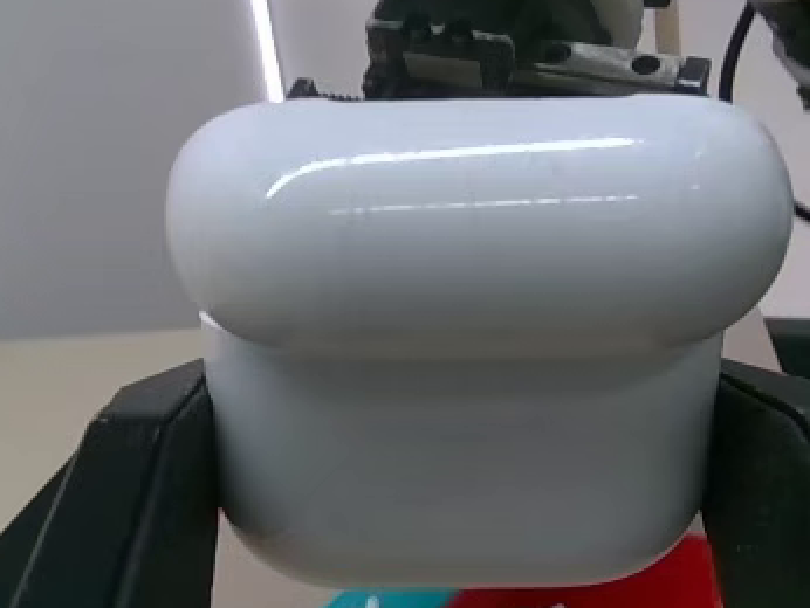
**Question:** Give me the depth of the small glossy white rounded case at [467, 302]. A rough figure will do.
**Answer:** 3 in

**Question:** Planning a pinch grasp: is the small glossy white rounded case at [467, 302] narrower than the 0.8 in finger gap?
**Answer:** no

